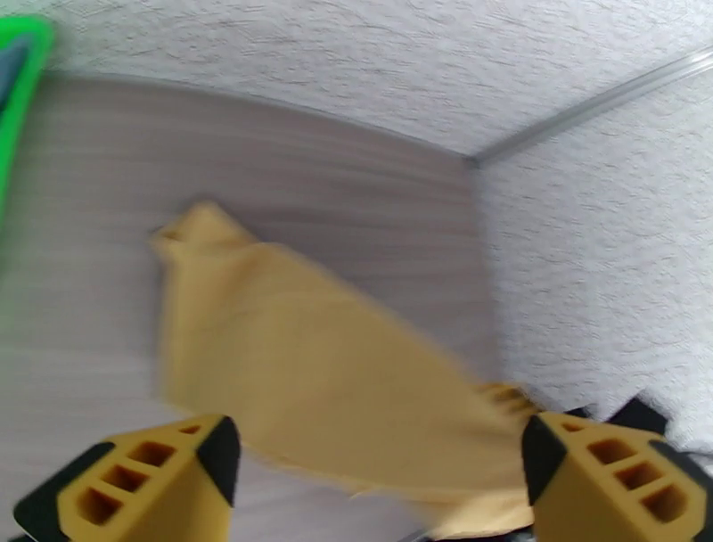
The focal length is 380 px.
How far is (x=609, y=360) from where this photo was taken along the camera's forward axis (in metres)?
0.60

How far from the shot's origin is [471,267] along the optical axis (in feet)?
2.48

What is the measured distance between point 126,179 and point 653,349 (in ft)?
2.92

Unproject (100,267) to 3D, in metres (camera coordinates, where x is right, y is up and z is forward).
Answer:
(-0.294, -0.003, 0.331)

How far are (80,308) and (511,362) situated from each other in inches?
31.73

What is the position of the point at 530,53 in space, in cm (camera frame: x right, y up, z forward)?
(25.7, 33.1, 47.1)

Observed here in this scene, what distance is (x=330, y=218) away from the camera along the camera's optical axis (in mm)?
553

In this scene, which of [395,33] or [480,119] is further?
[480,119]

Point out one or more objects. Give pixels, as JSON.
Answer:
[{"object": "mustard cloth", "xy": [312, 357]}]

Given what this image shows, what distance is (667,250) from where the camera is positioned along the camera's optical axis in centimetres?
51.6

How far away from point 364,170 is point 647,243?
0.55 meters

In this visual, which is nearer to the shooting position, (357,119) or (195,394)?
(195,394)

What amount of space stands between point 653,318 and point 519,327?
312 millimetres

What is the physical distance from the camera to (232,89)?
1.548ft

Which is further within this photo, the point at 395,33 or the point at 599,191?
the point at 599,191

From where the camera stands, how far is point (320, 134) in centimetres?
58.3

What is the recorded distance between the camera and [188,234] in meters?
0.38

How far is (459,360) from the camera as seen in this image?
0.66 m
